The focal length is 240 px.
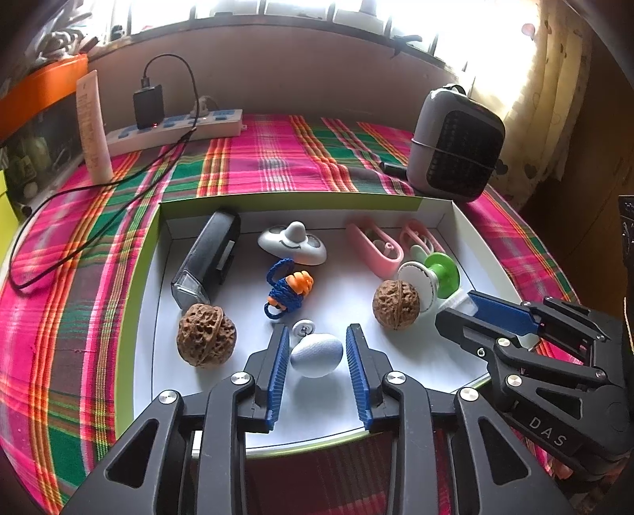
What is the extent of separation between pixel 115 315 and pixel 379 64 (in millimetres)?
611

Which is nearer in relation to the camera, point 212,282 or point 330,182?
point 212,282

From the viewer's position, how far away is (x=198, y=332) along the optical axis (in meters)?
0.10

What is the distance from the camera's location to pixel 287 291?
0.424ft

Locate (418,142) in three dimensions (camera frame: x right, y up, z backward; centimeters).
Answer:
(11.1, 13.8, -22.4)

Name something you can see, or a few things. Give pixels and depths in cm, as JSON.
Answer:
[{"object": "pale textured plastic egg", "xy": [316, 353], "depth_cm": 10.2}, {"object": "shallow white cardboard tray", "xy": [468, 226], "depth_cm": 17.8}]

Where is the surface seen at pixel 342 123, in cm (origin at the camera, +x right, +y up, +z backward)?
(5.0, 28.5, -41.2)

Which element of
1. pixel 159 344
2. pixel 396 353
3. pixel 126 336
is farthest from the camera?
pixel 396 353

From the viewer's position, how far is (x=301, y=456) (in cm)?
9.1

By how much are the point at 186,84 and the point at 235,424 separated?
0.53 metres

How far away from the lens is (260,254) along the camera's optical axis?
16.4cm

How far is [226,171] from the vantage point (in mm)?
230

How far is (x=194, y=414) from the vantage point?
62 mm

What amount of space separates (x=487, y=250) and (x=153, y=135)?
423 mm

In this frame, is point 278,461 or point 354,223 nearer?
point 278,461

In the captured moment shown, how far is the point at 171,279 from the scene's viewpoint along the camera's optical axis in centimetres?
13.9

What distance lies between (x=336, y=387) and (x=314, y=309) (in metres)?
0.05

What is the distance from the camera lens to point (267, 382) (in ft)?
0.25
